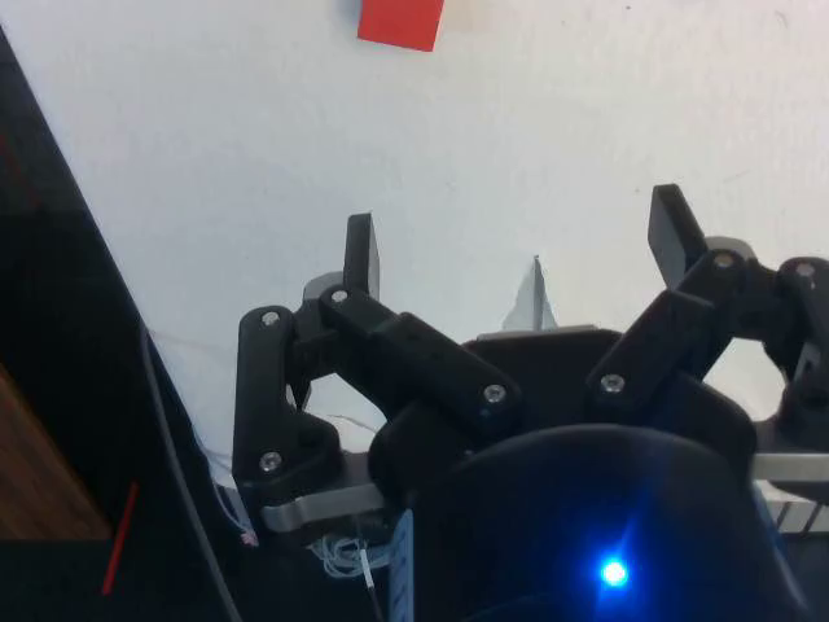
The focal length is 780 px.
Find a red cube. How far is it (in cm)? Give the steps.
Pixel: (403, 21)
Edges: (358, 25), (438, 25)
Size in pixels = 438 - 358 = 80 px
Real size ≈ 5.0 cm
Distance from the camera = focal length · real size / size in pixels = 780 · 5.0 / 80 = 48.8 cm
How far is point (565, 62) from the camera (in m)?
0.565
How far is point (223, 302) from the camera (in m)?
0.747
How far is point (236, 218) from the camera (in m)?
0.673
